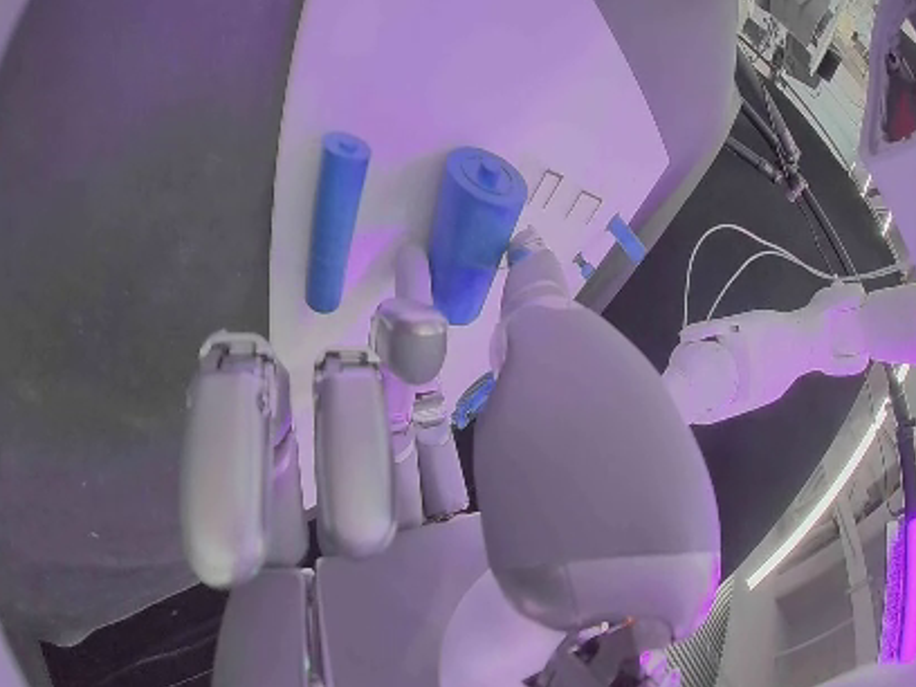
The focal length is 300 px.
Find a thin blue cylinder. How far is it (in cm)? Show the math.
Position in the image: (337, 216)
Endpoints: (324, 313), (347, 135)
Size in pixels = sqrt((347 - 324)^2 + (313 - 135)^2) = 179 px
Physical size ≈ 4.9 cm
Distance = focal length * physical size / size in pixels = 300 * 4.9 / 179 = 8.2 cm
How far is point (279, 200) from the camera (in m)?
0.078
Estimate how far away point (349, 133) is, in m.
0.079
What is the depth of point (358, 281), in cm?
12.5
